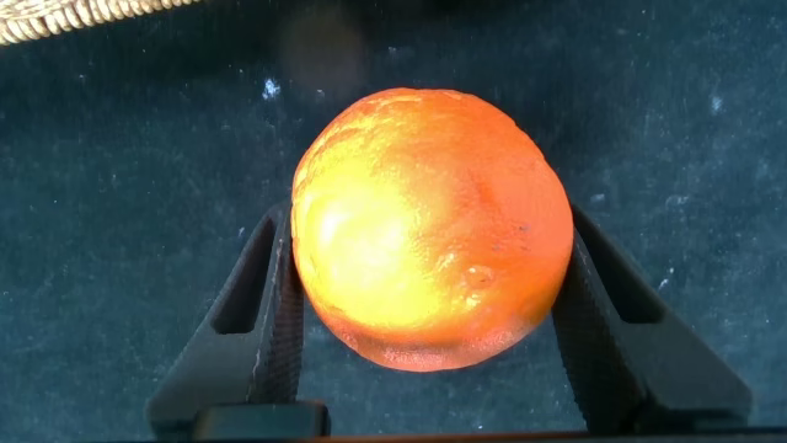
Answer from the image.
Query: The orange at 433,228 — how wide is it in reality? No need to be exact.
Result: 6 cm or so.
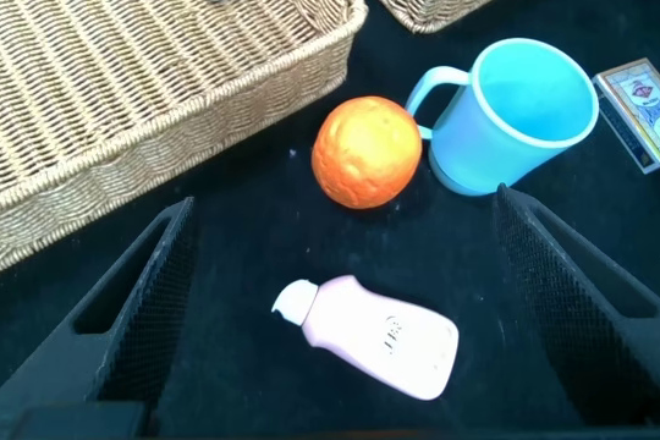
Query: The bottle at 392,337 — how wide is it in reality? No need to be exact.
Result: 5 cm or so.
